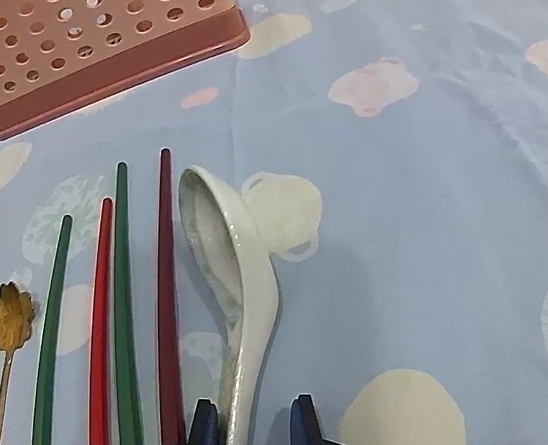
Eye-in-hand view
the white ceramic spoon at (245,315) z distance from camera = 13 centimetres.
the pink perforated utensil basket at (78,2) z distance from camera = 22 centimetres.
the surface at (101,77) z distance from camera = 25 centimetres.
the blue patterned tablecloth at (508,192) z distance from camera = 15 centimetres.
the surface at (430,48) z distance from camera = 21 centimetres.
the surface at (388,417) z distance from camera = 11 centimetres.
